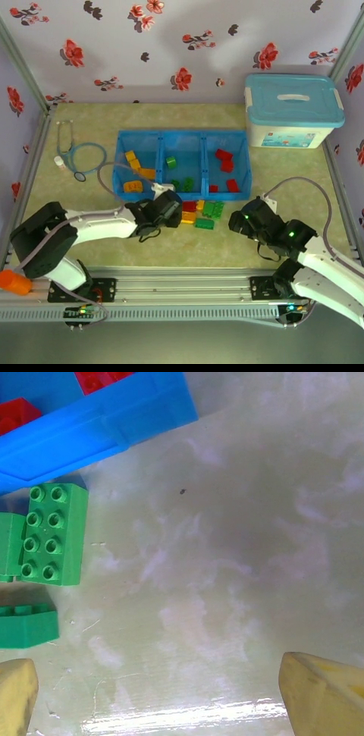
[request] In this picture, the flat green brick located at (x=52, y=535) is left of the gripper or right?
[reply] left
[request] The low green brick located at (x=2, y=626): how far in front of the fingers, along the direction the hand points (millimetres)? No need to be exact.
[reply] 72 millimetres
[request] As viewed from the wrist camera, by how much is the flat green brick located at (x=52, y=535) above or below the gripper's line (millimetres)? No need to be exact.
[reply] 6 millimetres up
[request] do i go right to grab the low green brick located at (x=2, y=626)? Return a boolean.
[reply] false
